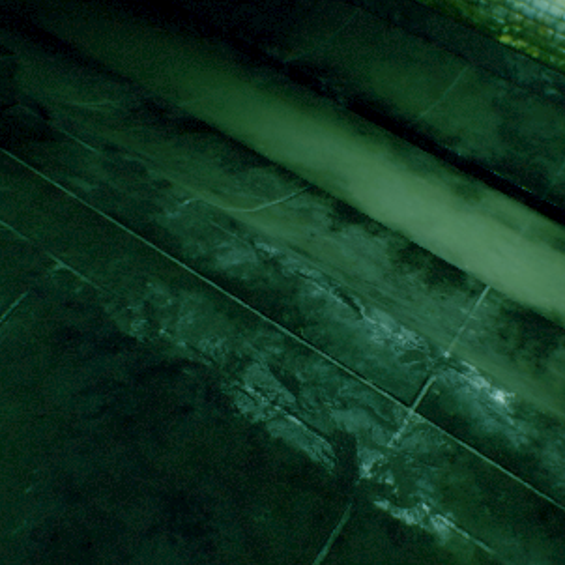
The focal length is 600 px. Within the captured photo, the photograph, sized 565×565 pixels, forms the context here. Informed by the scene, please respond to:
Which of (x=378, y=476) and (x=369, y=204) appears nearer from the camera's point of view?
(x=378, y=476)

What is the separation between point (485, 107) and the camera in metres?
5.52

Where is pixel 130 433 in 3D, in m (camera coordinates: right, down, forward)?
(-0.45, 0.46, 1.81)

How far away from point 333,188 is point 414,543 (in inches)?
112

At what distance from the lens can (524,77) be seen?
18.6 ft

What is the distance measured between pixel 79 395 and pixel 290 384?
0.66 metres

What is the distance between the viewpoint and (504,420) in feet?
6.83

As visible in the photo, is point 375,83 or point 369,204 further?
point 375,83

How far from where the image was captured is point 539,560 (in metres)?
1.66

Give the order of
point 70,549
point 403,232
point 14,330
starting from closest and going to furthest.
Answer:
point 70,549 < point 14,330 < point 403,232

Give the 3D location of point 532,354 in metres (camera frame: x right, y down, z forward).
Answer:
(1.29, 0.38, 2.97)

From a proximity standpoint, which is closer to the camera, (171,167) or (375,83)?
(171,167)

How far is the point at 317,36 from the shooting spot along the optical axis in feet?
19.5

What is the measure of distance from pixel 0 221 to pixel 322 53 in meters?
4.25

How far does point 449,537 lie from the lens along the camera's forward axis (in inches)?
64.9

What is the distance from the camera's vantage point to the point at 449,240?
4.00 metres

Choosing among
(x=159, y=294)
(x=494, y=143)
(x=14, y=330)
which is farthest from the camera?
(x=494, y=143)

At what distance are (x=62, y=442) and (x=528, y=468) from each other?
1493 millimetres

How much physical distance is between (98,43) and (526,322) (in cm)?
381

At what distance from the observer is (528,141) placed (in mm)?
5311

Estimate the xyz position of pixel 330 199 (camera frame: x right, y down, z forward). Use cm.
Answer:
(31, -50, 372)

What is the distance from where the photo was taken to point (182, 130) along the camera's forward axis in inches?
152

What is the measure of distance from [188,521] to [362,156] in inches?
138
